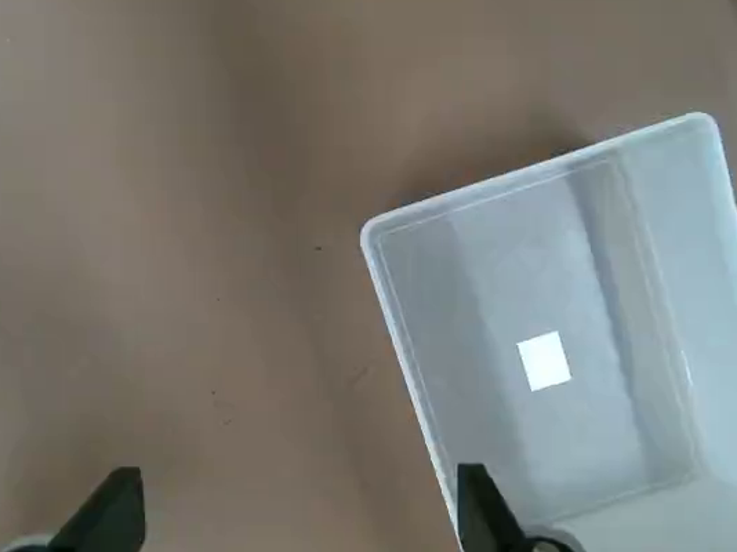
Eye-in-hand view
Laterally, the small white label lies away from the gripper tips by 18.6 cm to the right.
In the gripper's forward direction, the gap from the tips to the small white label measures 29.8 cm.
